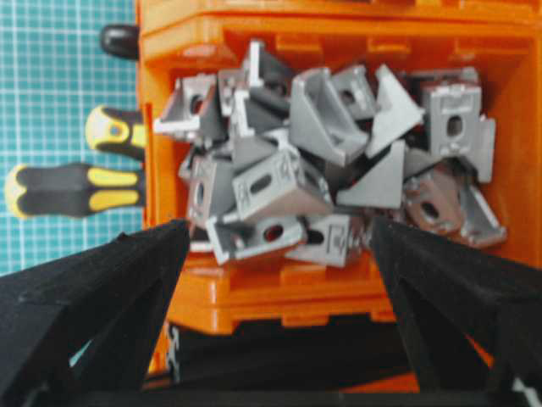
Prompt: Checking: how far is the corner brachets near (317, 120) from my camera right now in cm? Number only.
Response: 21.7

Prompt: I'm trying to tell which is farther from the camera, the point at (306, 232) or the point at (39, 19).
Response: point at (39, 19)

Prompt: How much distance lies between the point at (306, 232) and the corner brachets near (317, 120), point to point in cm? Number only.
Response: 4.7

